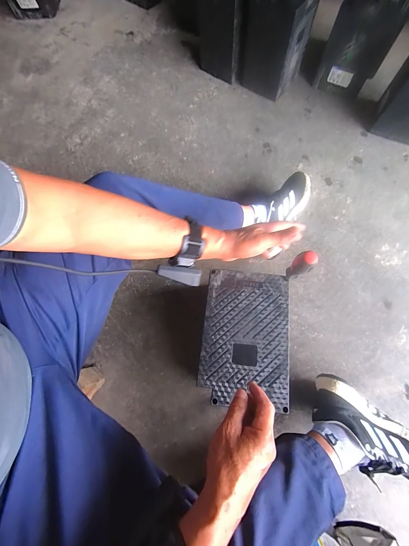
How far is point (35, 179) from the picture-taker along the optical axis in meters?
0.24

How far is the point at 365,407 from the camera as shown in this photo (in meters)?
0.47

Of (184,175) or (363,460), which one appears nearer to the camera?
(363,460)

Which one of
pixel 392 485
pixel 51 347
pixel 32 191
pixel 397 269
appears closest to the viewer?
pixel 32 191

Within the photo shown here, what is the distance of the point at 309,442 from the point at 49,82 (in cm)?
147.4

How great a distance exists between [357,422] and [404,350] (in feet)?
0.86

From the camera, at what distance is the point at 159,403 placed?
1.910ft

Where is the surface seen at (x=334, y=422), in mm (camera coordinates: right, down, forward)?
(268, 302, 458)

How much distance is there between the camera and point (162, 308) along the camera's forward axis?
0.65 metres

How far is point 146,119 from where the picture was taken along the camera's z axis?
2.731ft

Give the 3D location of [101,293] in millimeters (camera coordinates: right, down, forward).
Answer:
(-198, 36, 455)

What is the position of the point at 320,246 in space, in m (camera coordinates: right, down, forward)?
(0.356, -0.084, 0.652)

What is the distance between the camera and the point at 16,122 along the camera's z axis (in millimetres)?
870

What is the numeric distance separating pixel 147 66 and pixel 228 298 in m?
1.06

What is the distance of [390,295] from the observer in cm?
59.5

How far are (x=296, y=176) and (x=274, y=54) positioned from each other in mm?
465

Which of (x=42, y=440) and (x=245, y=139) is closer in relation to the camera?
(x=42, y=440)

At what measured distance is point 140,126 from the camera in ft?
2.71

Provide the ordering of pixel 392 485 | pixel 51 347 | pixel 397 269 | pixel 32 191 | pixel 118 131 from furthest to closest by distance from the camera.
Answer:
pixel 118 131, pixel 397 269, pixel 392 485, pixel 51 347, pixel 32 191

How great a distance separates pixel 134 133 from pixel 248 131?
1.373 feet

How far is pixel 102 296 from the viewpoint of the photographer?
46.2 centimetres

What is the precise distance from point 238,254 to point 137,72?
3.350 ft

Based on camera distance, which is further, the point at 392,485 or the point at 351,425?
the point at 392,485
